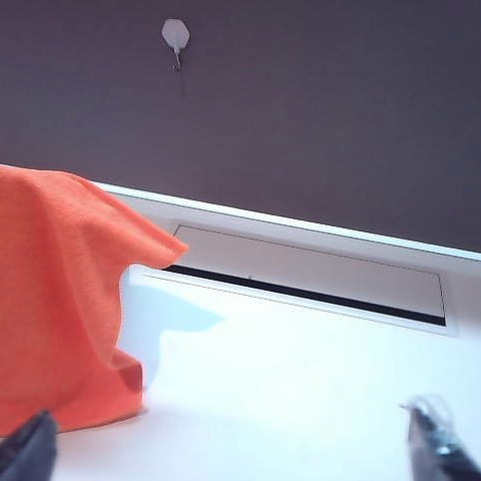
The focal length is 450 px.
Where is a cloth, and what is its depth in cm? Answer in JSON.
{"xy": [44, 243], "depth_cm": 35.1}
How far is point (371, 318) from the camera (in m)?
0.562
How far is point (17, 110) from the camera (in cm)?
62.1
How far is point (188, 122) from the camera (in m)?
0.586
